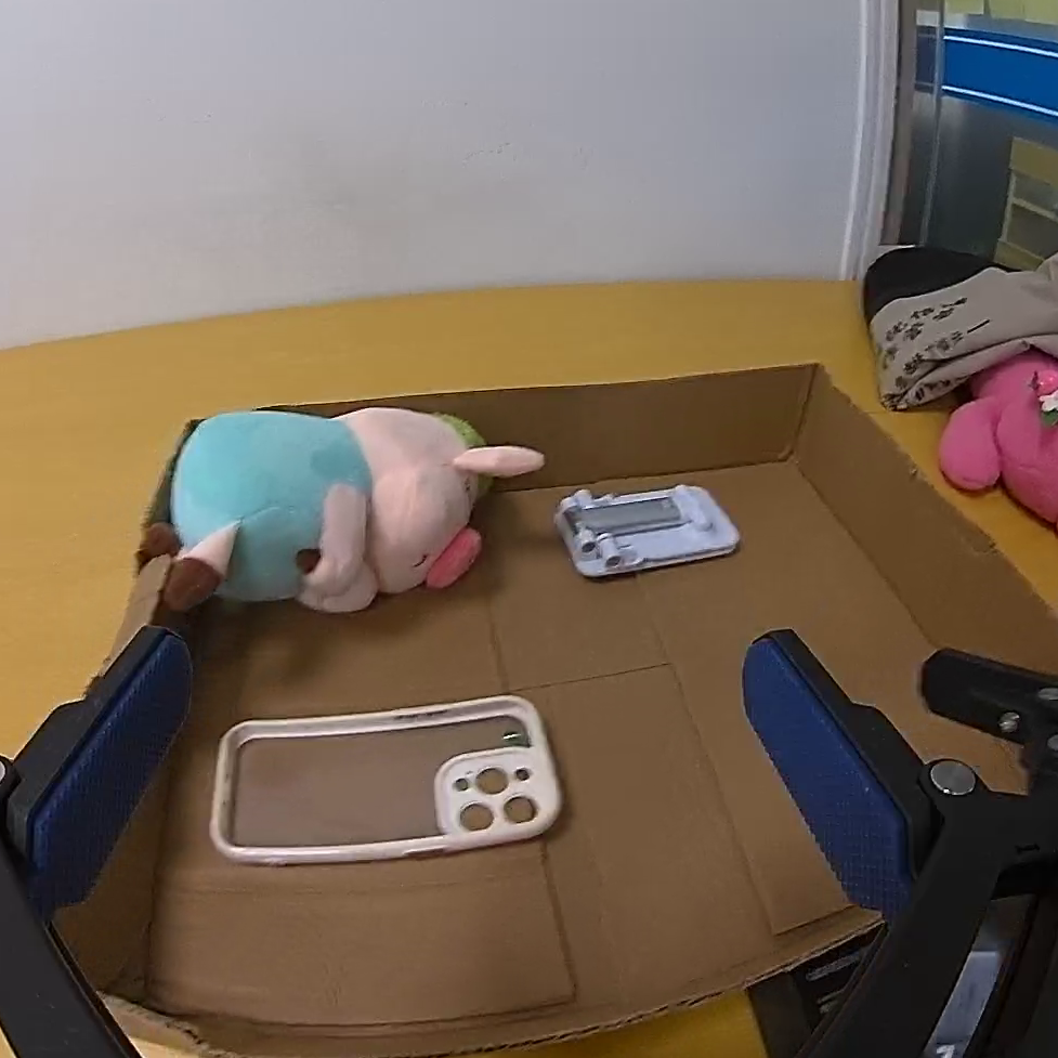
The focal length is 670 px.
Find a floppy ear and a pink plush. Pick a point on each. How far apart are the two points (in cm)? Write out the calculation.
Floppy ear: at (498, 460), depth ≈ 35.4 cm
Pink plush: at (1033, 431), depth ≈ 38.4 cm
Gap across the image ≈ 43.1 cm
Depth gap = 38.4 − 35.4 = 3.0 cm
Straight-line distance = √(gap across the image² + depth gap²) = √(43.1² + 3.0²) = 43.2 cm
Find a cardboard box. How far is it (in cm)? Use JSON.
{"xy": [679, 882], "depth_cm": 22.2}
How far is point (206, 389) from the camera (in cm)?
63.3
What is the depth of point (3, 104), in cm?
61.4
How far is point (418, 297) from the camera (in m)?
0.849
